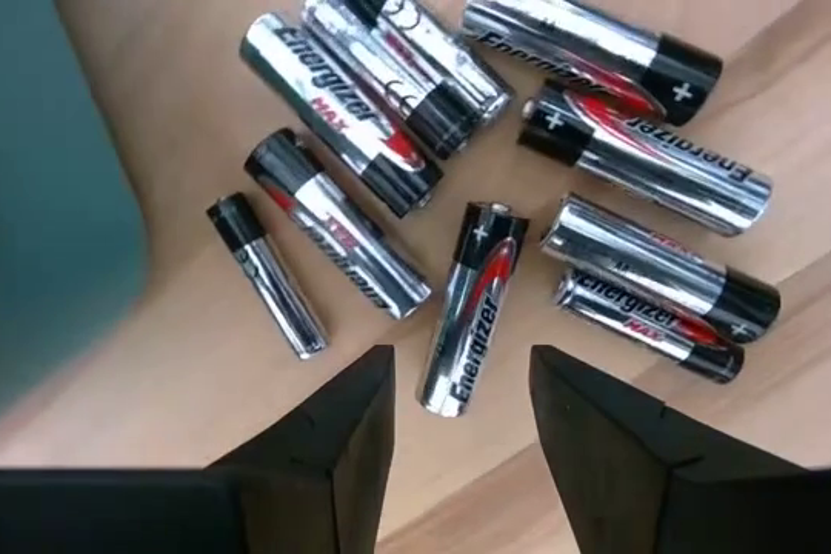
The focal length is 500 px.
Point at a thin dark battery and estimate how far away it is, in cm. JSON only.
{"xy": [676, 336], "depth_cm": 10.8}
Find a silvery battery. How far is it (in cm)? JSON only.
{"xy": [617, 251], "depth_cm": 10.3}
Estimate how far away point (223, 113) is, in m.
0.118
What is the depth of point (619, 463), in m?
0.068
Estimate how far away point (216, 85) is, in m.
0.117
